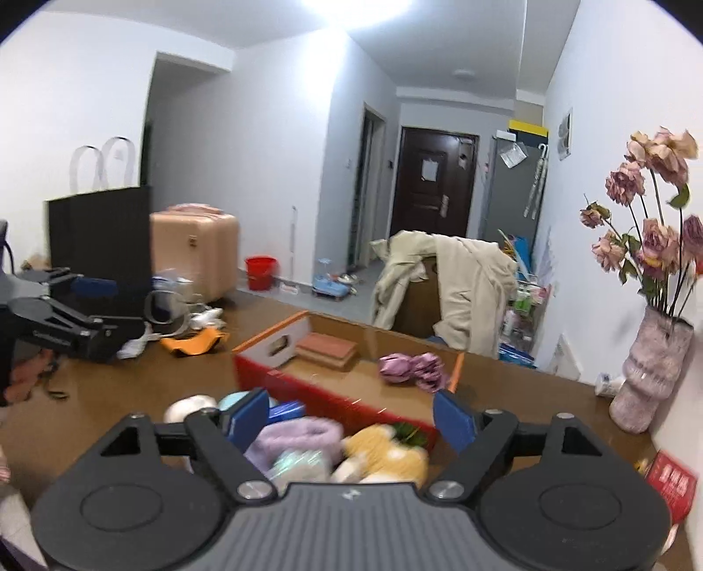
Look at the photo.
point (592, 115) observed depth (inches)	42.7
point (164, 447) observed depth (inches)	3.2
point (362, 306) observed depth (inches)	121.8
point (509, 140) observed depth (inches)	96.0
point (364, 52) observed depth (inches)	108.6
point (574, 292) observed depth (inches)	51.6
